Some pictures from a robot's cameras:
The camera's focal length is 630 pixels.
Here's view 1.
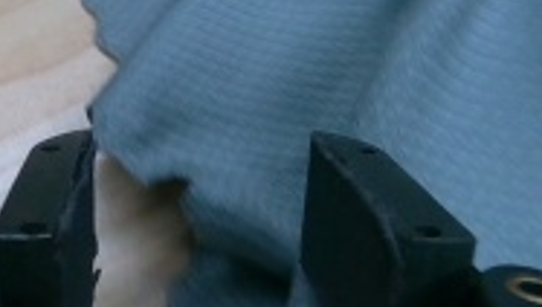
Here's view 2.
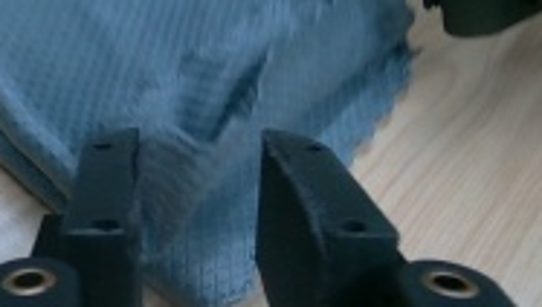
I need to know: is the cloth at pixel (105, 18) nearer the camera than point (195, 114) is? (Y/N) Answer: N
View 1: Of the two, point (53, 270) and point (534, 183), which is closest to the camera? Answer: point (53, 270)
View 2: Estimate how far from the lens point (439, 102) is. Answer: approximately 0.203 meters
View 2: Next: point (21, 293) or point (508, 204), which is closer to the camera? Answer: point (21, 293)
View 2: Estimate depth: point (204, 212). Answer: approximately 0.125 meters
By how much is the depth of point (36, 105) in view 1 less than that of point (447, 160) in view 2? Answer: 0.057 meters
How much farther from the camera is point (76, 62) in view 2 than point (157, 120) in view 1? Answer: 0.027 meters
